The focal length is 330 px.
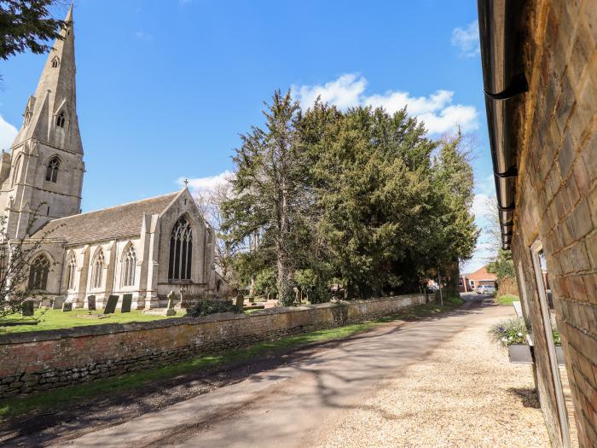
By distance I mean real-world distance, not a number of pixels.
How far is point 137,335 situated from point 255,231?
1032 centimetres

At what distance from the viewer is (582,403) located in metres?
1.80

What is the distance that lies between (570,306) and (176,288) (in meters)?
30.3

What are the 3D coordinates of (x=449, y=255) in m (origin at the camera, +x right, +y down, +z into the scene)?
(12.31, 2.57, 26.45)

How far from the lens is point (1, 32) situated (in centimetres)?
645

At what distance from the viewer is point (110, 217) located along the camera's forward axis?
3459cm

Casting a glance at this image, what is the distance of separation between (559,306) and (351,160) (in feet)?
62.9

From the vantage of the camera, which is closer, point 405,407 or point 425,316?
point 405,407

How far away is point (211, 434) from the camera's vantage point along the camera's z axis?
201 inches

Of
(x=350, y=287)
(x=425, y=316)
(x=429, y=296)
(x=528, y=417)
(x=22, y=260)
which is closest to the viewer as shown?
(x=528, y=417)

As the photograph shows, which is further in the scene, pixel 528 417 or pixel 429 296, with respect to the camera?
pixel 429 296

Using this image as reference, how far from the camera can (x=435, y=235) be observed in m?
22.9

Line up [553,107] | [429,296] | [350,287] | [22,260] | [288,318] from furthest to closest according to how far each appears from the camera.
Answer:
[429,296]
[350,287]
[288,318]
[22,260]
[553,107]

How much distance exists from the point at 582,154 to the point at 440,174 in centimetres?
3134

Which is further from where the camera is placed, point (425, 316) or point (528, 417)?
point (425, 316)

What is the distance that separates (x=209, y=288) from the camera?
31.1m

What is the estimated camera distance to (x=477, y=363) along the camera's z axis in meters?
8.63

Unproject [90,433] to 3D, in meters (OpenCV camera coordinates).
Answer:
(-3.42, 3.44, 5.35)

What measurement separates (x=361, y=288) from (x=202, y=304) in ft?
44.1

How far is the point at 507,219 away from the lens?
15.1 ft

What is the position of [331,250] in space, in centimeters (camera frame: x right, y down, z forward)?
(179, 145, 1778)

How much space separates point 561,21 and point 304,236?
17157 mm

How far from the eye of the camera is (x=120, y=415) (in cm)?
608
